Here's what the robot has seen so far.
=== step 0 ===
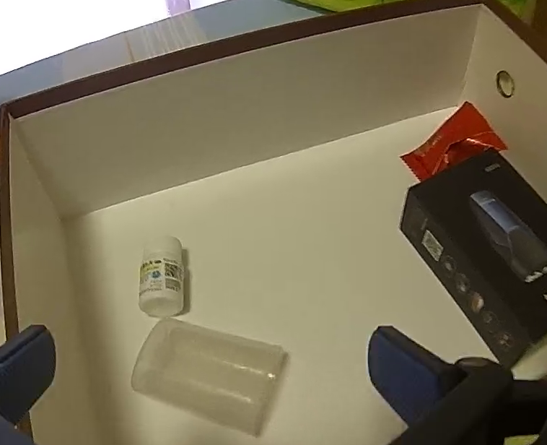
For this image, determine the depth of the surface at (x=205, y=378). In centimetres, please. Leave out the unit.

30.4

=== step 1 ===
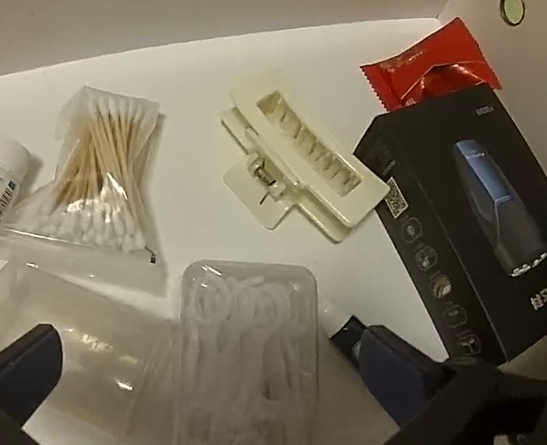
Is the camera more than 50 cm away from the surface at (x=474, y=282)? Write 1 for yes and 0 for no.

0

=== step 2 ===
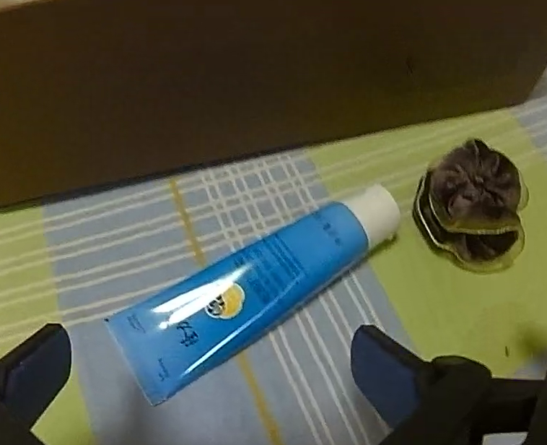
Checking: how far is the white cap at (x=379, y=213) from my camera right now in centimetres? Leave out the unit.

24.5

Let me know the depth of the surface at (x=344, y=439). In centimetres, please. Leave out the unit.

21.5

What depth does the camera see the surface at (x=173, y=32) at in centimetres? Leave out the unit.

19.5

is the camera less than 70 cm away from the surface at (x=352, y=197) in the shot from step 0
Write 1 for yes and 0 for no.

1

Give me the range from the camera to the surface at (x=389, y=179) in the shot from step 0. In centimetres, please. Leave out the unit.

39.6

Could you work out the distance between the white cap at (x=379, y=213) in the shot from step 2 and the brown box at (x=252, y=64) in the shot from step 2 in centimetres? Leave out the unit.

8.8

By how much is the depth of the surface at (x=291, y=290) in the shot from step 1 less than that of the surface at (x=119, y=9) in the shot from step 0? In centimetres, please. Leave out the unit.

110.1

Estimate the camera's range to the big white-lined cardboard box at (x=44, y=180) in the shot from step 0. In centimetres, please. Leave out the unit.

34.2

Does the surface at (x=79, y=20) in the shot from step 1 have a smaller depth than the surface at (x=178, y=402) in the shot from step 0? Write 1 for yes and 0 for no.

1

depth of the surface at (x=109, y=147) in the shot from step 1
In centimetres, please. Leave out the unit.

23.1

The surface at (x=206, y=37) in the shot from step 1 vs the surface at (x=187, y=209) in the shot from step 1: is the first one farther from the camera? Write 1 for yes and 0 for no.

1

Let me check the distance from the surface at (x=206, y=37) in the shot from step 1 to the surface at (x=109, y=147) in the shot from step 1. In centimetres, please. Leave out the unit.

10.1

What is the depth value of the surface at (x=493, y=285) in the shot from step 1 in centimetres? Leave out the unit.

22.2

